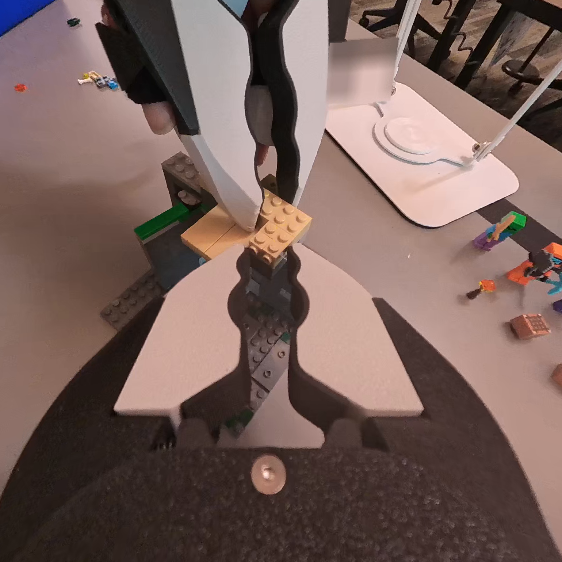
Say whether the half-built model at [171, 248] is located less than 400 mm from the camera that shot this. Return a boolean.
True

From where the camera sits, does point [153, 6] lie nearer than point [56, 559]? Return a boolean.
False

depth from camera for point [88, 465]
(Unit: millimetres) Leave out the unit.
54

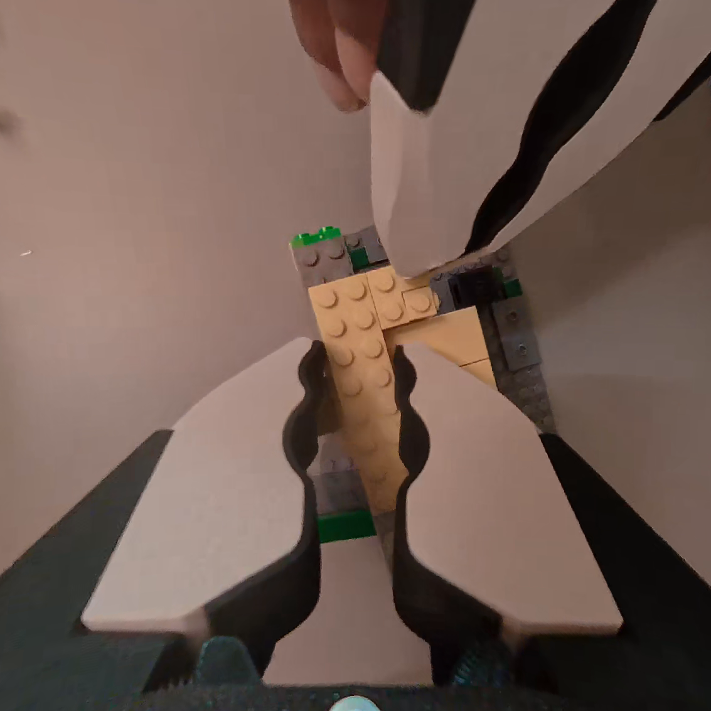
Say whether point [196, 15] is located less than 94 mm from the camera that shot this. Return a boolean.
False

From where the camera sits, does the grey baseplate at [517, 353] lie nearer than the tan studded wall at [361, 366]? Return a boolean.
False

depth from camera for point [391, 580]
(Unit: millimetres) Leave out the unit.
231

